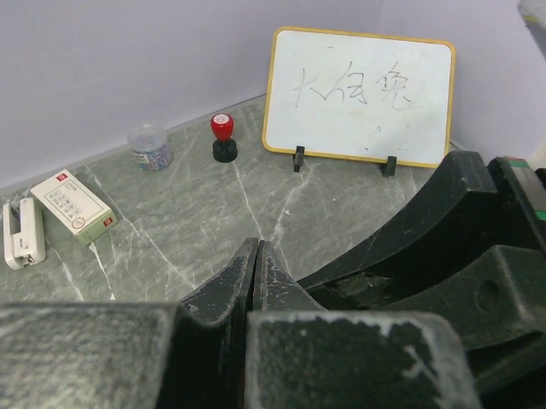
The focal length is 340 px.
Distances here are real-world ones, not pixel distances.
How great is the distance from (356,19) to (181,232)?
55.3 centimetres

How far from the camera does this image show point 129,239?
18.66 inches

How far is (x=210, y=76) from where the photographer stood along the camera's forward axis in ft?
2.01

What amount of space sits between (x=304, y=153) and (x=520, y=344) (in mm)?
484

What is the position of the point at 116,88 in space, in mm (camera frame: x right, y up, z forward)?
(-245, 181, 533)

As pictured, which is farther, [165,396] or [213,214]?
[213,214]

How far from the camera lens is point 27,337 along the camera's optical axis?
3.3 cm

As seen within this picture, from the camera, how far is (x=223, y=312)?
0.07m

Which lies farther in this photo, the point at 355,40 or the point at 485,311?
the point at 355,40

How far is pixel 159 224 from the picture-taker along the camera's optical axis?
488mm

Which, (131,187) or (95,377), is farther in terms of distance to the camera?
(131,187)

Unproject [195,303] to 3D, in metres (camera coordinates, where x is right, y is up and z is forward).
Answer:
(-0.018, -0.023, 0.080)

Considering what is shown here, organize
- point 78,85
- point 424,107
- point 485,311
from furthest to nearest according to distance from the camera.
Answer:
1. point 424,107
2. point 78,85
3. point 485,311

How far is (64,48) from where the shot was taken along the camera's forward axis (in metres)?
0.46

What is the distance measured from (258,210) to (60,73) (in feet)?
1.11

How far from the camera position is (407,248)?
0.12m

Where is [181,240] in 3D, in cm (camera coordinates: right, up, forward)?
(-12.6, -5.0, 47.4)

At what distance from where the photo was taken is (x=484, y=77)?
22.62 inches

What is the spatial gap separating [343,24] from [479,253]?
0.69 m

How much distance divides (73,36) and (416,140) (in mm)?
518

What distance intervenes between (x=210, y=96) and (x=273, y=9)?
0.612ft

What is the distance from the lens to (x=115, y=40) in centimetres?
48.3

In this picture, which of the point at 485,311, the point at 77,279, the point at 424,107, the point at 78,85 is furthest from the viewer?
the point at 424,107
